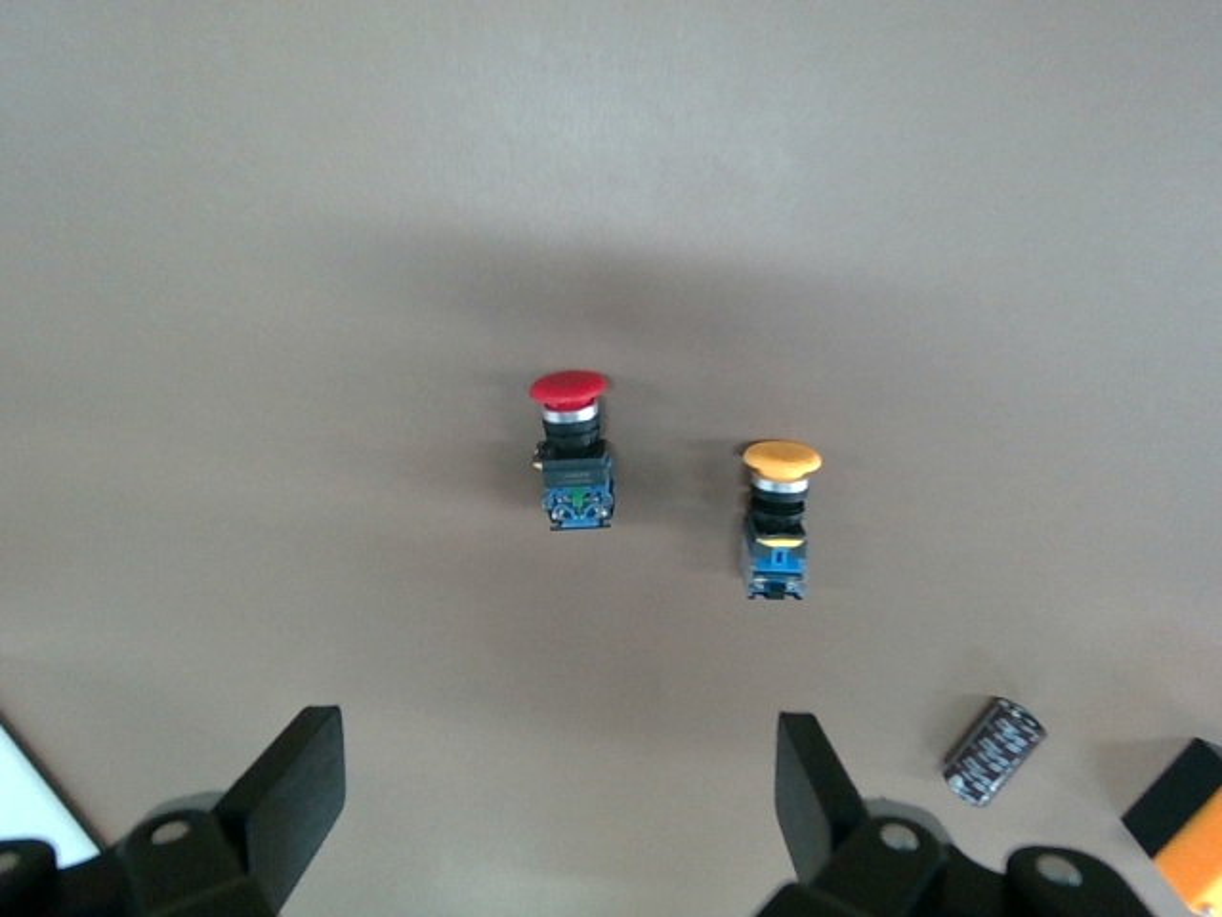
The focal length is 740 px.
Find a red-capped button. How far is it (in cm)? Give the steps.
Position in the image: (569, 390)
Opposite edges: (529, 390), (604, 390)
Size in the image = 604 - 529 = 75 px
Physical size ≈ 3.7 cm
Distance from the camera = focal length · physical size / size in the image = 740 · 3.7 / 75 = 36.5 cm
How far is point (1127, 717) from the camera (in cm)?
45.3
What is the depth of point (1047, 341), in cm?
37.6
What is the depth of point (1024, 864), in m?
0.099
